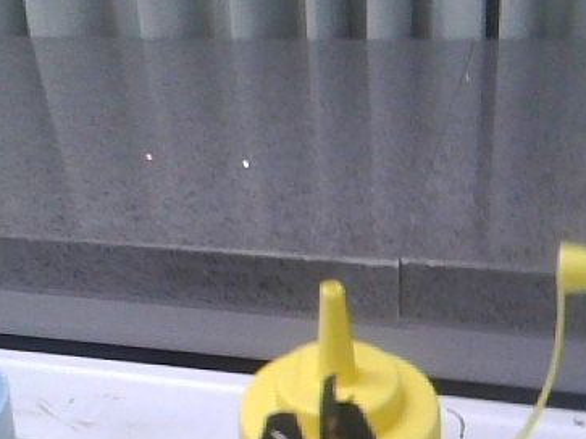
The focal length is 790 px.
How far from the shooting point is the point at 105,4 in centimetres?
119.1

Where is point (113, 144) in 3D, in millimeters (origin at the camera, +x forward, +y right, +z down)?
(707, -158, -66)

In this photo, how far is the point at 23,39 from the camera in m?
1.178

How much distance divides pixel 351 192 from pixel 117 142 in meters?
0.245

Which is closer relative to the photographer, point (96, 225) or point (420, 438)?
point (420, 438)

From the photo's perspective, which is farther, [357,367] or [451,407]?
[451,407]

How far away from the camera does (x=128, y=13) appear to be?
3.817 ft

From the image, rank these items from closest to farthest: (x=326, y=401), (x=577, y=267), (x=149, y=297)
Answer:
(x=326, y=401) → (x=577, y=267) → (x=149, y=297)

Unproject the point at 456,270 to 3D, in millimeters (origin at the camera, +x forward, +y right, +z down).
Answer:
(463, 95, 30)

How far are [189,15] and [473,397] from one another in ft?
2.638

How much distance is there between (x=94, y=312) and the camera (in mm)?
560

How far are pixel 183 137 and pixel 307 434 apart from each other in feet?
2.072

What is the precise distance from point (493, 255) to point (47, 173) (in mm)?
365

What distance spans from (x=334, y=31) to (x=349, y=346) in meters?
0.908

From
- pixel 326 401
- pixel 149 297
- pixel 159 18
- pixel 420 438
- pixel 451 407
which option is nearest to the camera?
pixel 326 401

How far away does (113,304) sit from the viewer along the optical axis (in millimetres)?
552

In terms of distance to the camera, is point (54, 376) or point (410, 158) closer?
point (54, 376)

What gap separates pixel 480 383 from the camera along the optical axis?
1.666ft

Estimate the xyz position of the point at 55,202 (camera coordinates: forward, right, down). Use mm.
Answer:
(588, -174, -12)

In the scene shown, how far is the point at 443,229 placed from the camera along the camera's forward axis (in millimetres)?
509

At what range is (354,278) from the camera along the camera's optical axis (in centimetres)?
48.0

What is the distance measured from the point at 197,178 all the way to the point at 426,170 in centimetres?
17.7

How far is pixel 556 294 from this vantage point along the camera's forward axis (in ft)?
1.483
